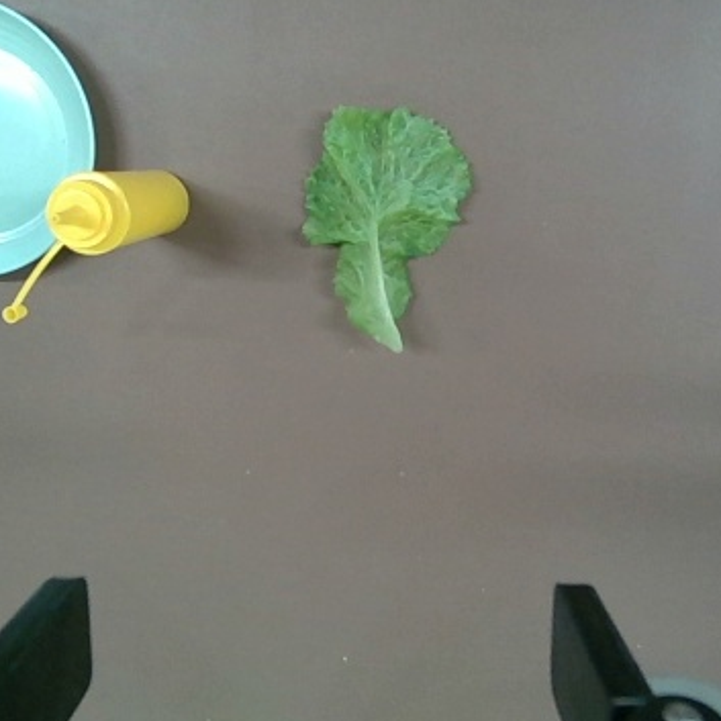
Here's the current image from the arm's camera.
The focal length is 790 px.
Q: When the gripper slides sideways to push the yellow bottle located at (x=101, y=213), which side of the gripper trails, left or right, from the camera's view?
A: right
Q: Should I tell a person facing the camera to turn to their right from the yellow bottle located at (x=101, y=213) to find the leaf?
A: no
